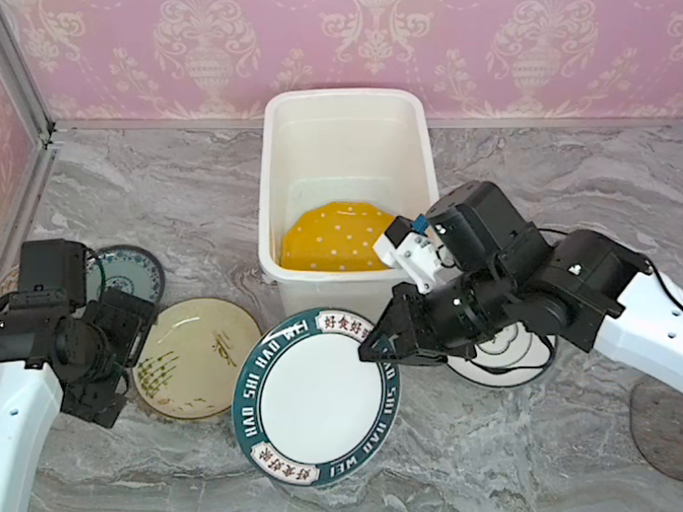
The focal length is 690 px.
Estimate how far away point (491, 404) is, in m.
0.912
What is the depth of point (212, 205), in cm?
112.6
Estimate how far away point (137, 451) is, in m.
0.873
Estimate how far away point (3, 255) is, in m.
1.124
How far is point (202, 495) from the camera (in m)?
0.843
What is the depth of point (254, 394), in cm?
72.0
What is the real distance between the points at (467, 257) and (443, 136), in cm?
65.6
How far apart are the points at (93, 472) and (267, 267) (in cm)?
33.8
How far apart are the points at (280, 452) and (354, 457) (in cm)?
8.1
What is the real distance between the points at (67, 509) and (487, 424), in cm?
53.0
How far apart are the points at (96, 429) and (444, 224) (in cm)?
58.0
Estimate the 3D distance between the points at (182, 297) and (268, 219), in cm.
22.3
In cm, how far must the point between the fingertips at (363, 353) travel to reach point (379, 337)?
3.0
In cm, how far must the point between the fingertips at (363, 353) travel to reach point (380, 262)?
9.7
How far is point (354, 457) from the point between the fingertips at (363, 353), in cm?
10.5
